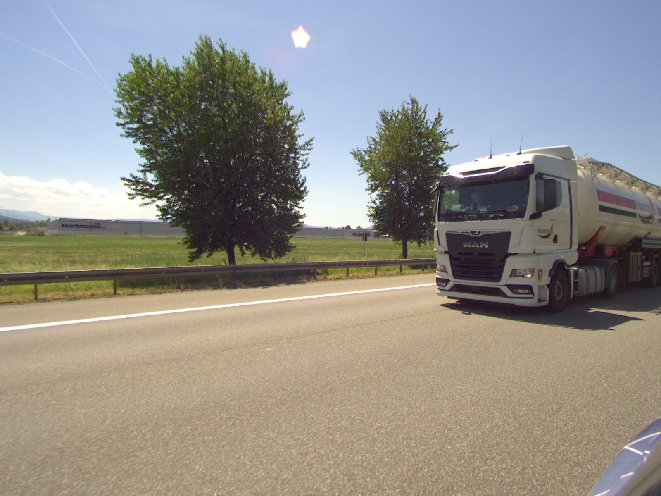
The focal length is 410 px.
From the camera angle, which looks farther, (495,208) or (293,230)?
(293,230)

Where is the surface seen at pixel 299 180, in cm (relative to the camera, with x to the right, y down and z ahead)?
(-166, -345, 2178)

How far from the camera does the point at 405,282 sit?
613 inches

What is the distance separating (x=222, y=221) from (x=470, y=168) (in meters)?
12.1

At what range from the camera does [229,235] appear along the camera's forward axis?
18890 mm

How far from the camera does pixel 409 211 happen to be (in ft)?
96.0

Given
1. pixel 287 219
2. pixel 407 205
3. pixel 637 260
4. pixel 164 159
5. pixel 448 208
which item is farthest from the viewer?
pixel 407 205

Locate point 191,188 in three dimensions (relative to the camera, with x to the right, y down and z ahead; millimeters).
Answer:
(-6333, -2595, 18351)

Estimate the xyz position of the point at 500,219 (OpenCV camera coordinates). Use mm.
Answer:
(3781, -606, 9347)

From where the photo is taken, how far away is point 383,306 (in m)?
9.64

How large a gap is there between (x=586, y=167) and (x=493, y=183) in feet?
8.35

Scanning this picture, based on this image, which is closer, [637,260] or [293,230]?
[637,260]

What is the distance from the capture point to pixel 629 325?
7.74 meters

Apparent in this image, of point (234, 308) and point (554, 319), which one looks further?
point (234, 308)

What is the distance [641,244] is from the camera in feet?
47.4

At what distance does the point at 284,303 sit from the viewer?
33.0 feet

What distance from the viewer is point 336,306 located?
31.2 feet

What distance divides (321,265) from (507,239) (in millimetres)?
9104

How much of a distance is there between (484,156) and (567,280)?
11.2 feet

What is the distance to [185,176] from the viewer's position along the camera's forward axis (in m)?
17.5

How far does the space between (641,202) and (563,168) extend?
6.14 metres

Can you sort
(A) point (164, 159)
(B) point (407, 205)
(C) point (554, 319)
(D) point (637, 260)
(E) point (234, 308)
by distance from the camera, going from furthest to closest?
(B) point (407, 205) > (A) point (164, 159) > (D) point (637, 260) > (E) point (234, 308) > (C) point (554, 319)

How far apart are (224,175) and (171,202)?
270cm
